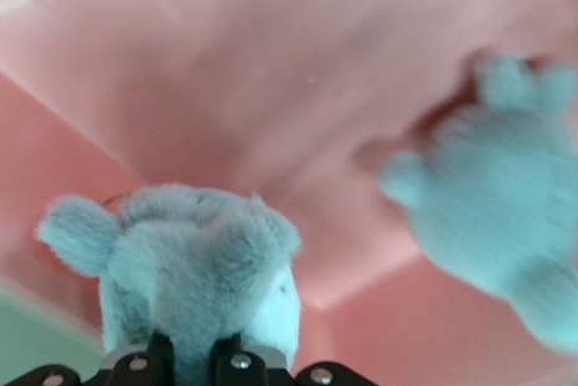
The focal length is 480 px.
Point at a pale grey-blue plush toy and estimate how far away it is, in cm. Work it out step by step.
Position in the image: (189, 261)
Opposite edges: (104, 341), (284, 218)
Size in the image = √((284 − 104)² + (341 − 218)²) = 218 px
True size ≈ 6.6 cm
Distance from the camera = focal length × true size ÷ size in the image = 480 × 6.6 ÷ 218 = 14.5 cm
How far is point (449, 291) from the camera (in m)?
0.280
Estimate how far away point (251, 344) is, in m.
0.136
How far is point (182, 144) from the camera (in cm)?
25.8
